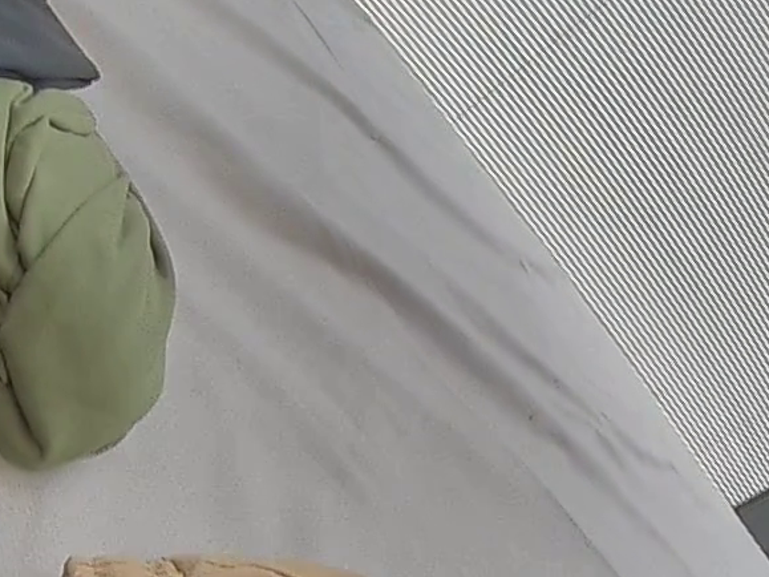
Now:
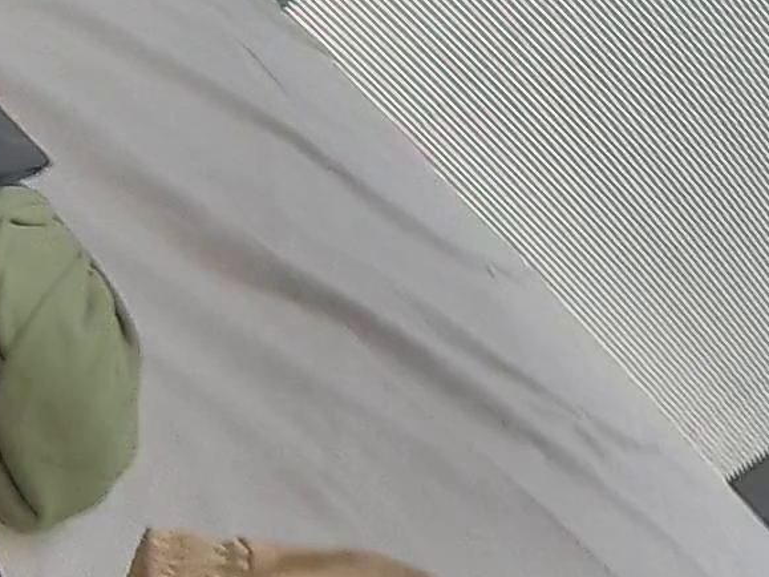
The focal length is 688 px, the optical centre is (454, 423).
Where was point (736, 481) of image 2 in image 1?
[740, 511]
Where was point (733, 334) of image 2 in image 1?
[745, 363]
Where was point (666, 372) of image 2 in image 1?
[674, 395]
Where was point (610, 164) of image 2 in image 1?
[641, 179]
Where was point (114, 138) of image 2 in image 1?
[160, 74]
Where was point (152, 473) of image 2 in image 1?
[171, 423]
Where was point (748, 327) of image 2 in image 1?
[761, 358]
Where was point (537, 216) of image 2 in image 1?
[562, 223]
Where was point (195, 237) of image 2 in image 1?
[235, 186]
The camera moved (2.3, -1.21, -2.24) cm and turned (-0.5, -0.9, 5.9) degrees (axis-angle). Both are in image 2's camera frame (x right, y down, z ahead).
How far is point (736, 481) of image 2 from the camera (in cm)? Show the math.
Same point in image 1: (740, 511)
Lens distortion: too large to triangulate
Depth ≈ 146.3 cm
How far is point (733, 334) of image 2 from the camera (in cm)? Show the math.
Same point in image 1: (745, 363)
Lens distortion: too large to triangulate
Depth ≈ 131.1 cm
